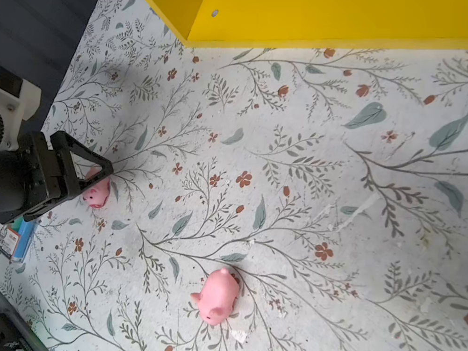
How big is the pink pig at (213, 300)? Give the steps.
Physical size ≈ 4.1 cm
Edge pixels: (200, 314), (234, 280)
Size in the image = √((234 - 200)² + (314 - 280)²) = 48 px
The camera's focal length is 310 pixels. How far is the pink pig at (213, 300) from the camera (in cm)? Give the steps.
Distance from the camera = focal length · physical size / size in the image = 310 · 4.1 / 48 = 26.5 cm
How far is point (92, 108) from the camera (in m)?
0.503
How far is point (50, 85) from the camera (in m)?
0.646
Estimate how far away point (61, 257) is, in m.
0.442
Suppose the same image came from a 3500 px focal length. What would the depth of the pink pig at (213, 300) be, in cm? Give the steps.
Distance from the camera = focal length · physical size / size in the image = 3500 · 4.1 / 48 = 299.0 cm
